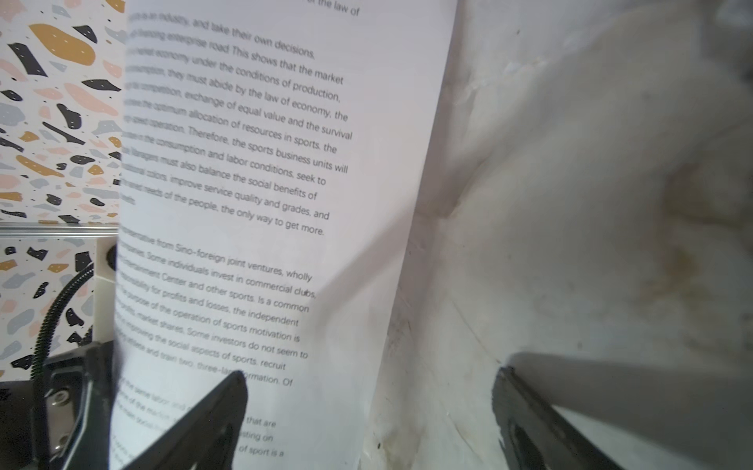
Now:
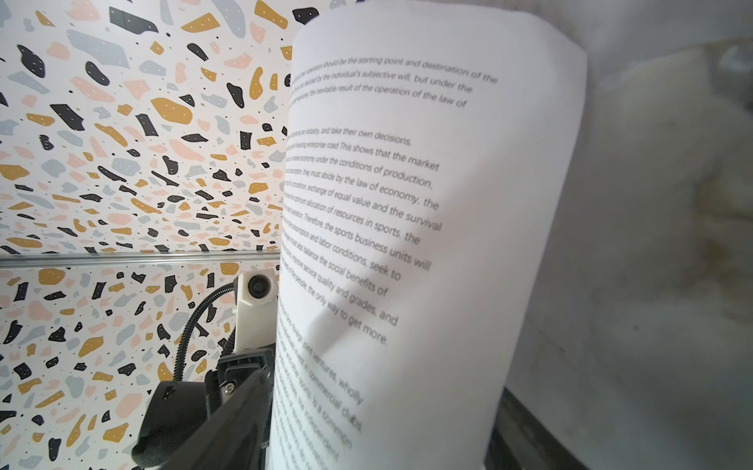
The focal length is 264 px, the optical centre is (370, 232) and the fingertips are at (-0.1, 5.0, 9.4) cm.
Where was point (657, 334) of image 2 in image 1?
[603, 357]
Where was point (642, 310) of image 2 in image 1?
[589, 326]
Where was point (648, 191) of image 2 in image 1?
[610, 182]
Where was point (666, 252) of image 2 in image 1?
[624, 259]
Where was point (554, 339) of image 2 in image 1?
[491, 349]
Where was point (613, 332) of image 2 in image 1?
[554, 349]
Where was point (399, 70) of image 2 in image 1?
out of view
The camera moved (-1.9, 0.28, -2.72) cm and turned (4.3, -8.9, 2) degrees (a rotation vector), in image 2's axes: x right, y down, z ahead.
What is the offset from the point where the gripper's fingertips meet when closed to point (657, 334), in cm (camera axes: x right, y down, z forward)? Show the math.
Match in image 1: (603, 357)
Lens distortion: small
Corrected for the turn = (603, 357) rotated by (-4.3, 8.9, -2) degrees = (708, 397)
Parallax in y = 397 - 334 = 63 px
Pixels from centre = 397 - 232 = 165 px
Depth = (focal length × move down - pixels from centre × move ahead) / parallax = (264 × 0.28 - 165 × (-2.72)) / 63 = (73.92 - (-448.8)) / 63 = 522.72 / 63 = 8.3 cm
Right of the camera ≈ 9.0 cm
Down from the camera ≈ 3.0 cm
From the fingertips = (right, down, depth) - fingertips = (9.0, 3.0, 8.3) - (-0.1, 5.0, 9.4) = (9.1, -2.0, -1.1) cm
Would the fingertips close on that exact spot? no
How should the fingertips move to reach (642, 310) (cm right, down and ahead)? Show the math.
Match in image 1: (589, 326)
Lens distortion: small
Corrected for the turn = (589, 326) rotated by (-4.3, 8.9, -2) degrees = (683, 357)
Parallax in y = 357 - 310 = 47 px
Pixels from centre = 357 - 232 = 125 px
Depth = (focal length × move down - pixels from centre × move ahead) / parallax = (264 × 0.28 - 125 × (-2.72)) / 47 = (73.92 - (-340)) / 47 = 413.92 / 47 = 8.8 cm
Right of the camera ≈ 9.1 cm
Down from the camera ≈ 2.4 cm
From the fingertips = (right, down, depth) - fingertips = (9.1, 2.4, 8.8) - (-0.1, 5.0, 9.4) = (9.2, -2.6, -0.6) cm
Would the fingertips close on that exact spot? no
